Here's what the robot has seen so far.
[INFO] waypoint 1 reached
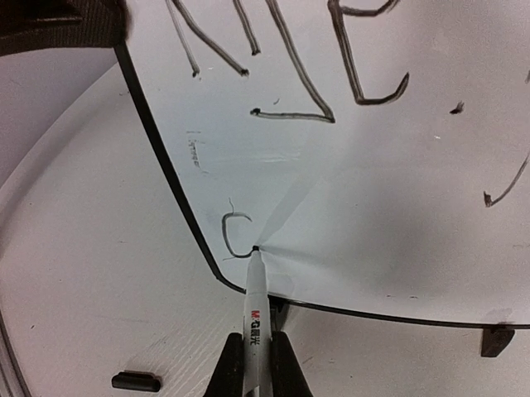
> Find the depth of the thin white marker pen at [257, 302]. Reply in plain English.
Estimated at 10.3 cm.
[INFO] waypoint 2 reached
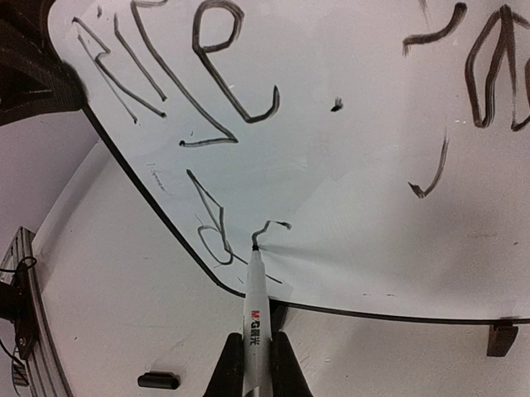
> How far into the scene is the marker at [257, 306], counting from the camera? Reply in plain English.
10.2 cm.
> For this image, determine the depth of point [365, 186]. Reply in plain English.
That's 8.8 cm.
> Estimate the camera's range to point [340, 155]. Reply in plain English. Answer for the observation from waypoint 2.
The camera is 8.3 cm from point [340, 155].
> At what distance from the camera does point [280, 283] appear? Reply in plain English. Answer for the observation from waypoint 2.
16.2 cm.
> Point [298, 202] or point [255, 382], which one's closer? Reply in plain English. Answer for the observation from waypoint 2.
Point [255, 382], by the look of it.
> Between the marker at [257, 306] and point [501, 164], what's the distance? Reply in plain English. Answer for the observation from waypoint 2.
I'd say 9.5 cm.
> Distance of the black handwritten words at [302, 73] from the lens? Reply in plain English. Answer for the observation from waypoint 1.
The camera is 7.3 cm from the black handwritten words at [302, 73].
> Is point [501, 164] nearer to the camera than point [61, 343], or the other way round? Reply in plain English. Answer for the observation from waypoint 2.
Point [501, 164] is closer.
